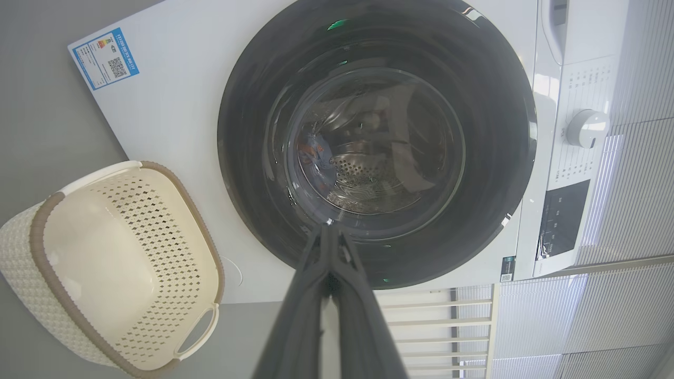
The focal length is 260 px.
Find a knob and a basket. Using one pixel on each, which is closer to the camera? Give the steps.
Knob: at (588, 125), depth ≈ 36.2 cm
Basket: at (111, 267), depth ≈ 44.1 cm
Compare the depths: 36.2 < 44.1
Closer: knob
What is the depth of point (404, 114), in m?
0.413
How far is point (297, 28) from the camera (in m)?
0.321
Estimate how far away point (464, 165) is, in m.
0.405
